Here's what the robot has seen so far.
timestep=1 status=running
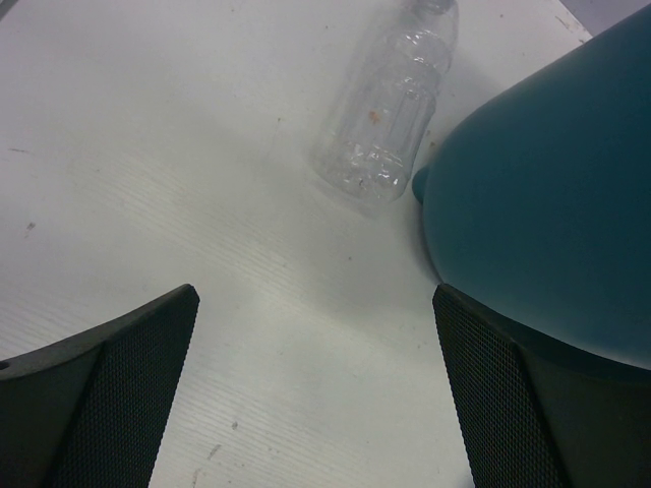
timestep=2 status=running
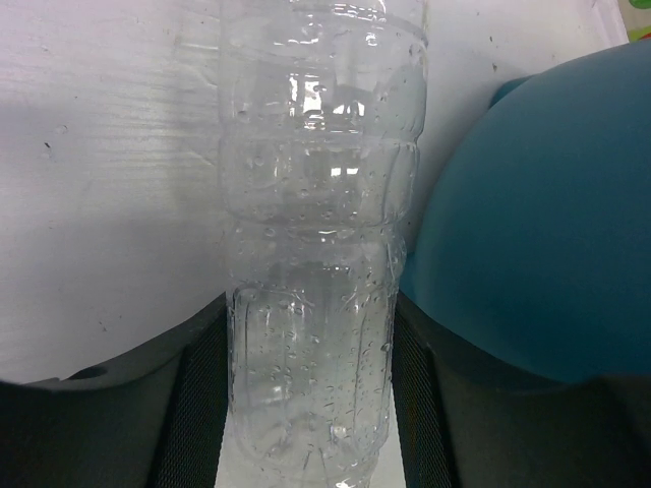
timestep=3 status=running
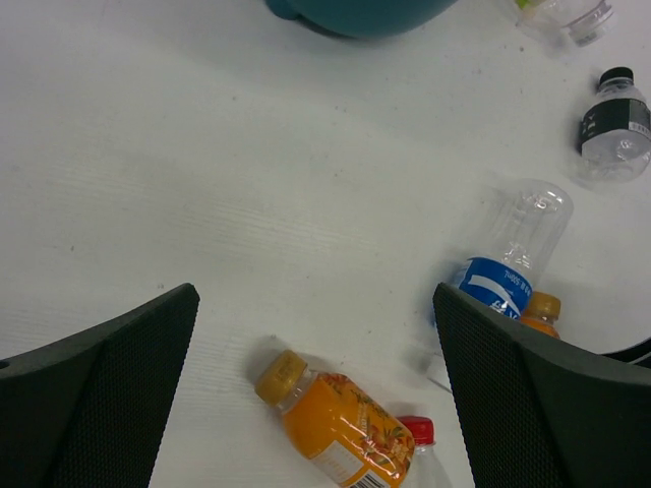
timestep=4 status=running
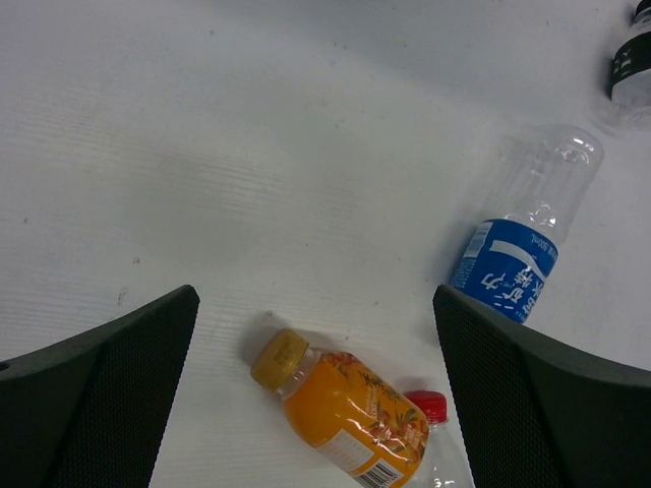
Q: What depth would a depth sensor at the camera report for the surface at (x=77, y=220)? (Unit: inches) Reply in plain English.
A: Around 9.0 inches.
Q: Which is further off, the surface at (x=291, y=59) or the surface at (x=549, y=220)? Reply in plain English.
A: The surface at (x=549, y=220) is further away.
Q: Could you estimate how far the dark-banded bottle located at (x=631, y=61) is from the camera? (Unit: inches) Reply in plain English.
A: The dark-banded bottle located at (x=631, y=61) sits about 14.8 inches away.
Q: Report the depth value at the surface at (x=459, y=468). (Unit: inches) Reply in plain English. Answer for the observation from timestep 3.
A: It's 14.9 inches away.
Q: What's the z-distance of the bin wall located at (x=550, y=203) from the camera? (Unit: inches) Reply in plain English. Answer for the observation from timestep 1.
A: The depth is 8.1 inches.
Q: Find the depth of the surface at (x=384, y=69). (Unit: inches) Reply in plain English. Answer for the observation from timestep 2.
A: I'd estimate 4.5 inches.
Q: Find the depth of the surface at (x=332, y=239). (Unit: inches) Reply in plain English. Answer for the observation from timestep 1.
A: The camera is 12.7 inches from the surface at (x=332, y=239).
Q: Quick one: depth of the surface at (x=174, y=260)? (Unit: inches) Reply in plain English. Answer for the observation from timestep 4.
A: Maybe 9.9 inches.
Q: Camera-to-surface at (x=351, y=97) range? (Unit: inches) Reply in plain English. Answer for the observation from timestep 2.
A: Its depth is about 4.4 inches.
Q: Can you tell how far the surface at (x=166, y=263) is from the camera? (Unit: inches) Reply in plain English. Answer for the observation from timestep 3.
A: 11.2 inches from the camera.
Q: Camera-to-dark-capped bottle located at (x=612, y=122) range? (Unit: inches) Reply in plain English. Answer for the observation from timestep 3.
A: Roughly 16.4 inches from the viewpoint.
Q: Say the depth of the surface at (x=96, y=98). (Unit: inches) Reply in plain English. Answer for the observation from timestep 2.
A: Its depth is about 4.5 inches.
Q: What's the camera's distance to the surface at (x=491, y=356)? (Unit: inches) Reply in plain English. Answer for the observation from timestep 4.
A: The surface at (x=491, y=356) sits about 3.4 inches away.
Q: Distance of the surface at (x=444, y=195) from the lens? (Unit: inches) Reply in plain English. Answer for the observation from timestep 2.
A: It's 6.4 inches away.
